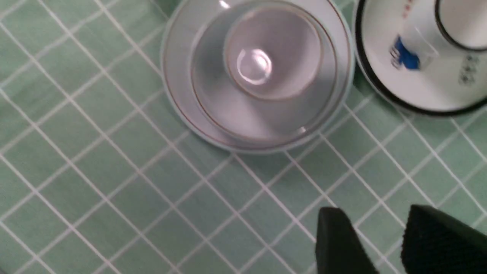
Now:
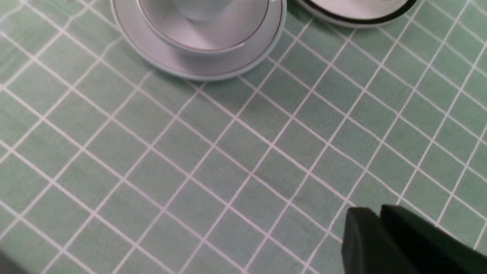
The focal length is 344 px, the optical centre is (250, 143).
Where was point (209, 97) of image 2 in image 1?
[243, 163]
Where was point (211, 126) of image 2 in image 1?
[238, 194]
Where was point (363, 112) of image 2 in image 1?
[400, 200]
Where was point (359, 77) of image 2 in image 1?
[407, 162]
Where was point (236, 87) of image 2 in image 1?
[273, 156]
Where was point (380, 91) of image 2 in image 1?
[424, 181]
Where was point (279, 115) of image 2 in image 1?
[311, 191]
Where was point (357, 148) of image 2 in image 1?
[382, 238]
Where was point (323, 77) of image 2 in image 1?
[369, 158]
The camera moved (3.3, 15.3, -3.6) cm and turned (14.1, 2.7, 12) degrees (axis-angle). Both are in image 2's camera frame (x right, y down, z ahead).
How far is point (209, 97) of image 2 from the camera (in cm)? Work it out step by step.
Match in image 1: (243, 163)
Lens distortion: small
With the camera's turn undone = (243, 163) rotated by (-14.1, -2.7, -12) degrees = (240, 253)
Disparity in y = 253 - 97 = 156 px
Pixels from centre = 253 - 143 = 110 px
Depth = (focal length × move down - pixels from centre × move ahead) / disparity = (344 × 15.3 - 110 × (-3.6)) / 156 = (5263.2 - (-396)) / 156 = 5659.2 / 156 = 36.3 cm
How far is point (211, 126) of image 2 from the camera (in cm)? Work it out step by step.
Match in image 1: (238, 194)
Lens distortion: small
With the camera's turn undone = (238, 194) rotated by (-14.1, -2.7, -12) degrees = (241, 289)
Disparity in y = 289 - 126 = 163 px
Pixels from centre = 289 - 143 = 146 px
Depth = (focal length × move down - pixels from centre × move ahead) / disparity = (344 × 15.3 - 146 × (-3.6)) / 163 = (5263.2 - (-525.6)) / 163 = 5788.8 / 163 = 35.5 cm
